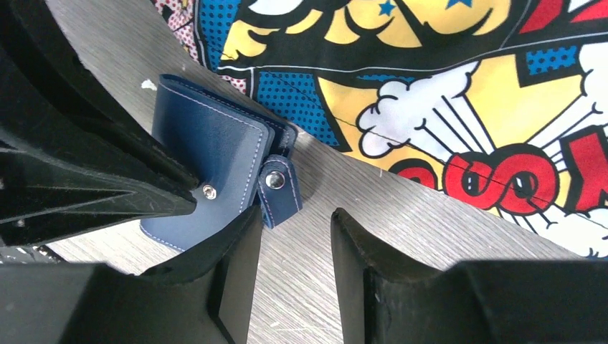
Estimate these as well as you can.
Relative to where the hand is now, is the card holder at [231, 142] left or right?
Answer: left
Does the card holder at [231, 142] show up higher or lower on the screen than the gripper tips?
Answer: higher
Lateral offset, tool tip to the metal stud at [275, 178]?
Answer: left: 1.0 centimeters
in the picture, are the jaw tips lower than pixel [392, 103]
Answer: yes
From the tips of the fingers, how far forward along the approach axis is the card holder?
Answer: 3.3 centimeters
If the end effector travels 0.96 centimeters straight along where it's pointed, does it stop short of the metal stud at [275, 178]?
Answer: yes
